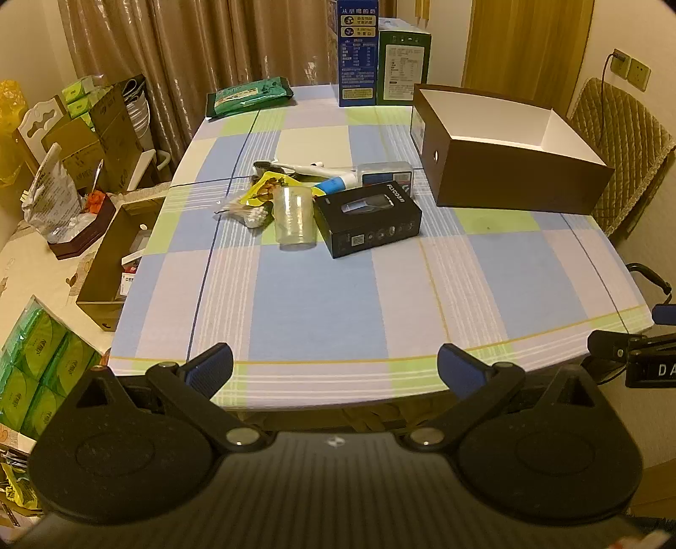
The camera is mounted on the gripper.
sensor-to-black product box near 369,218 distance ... 384mm
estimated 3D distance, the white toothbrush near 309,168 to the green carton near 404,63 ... 389mm
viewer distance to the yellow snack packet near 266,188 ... 442mm
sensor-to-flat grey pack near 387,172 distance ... 434mm
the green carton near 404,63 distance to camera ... 608mm
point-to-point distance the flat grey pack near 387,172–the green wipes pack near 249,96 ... 464mm
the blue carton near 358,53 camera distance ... 586mm
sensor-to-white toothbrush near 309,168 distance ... 498mm
